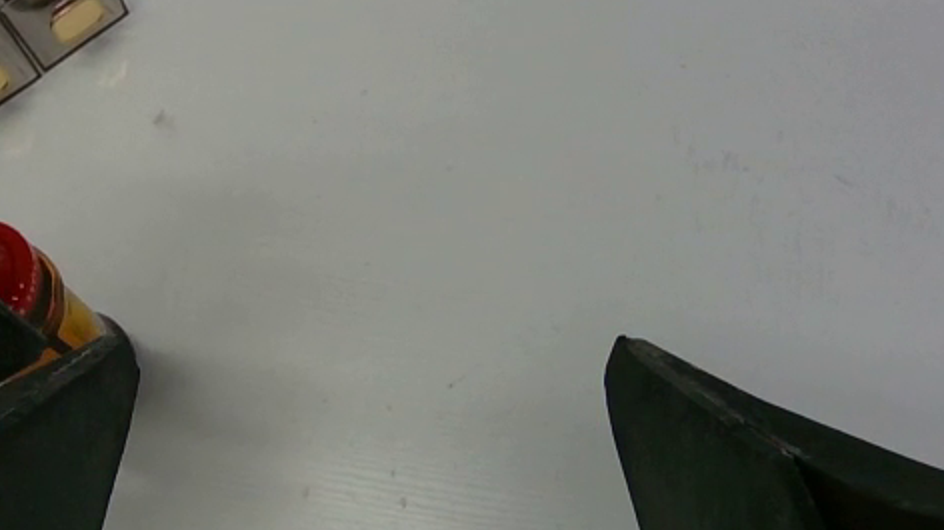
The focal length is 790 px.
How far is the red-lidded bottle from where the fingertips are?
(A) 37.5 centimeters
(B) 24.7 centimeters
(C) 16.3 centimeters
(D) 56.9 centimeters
(B) 24.7 centimeters
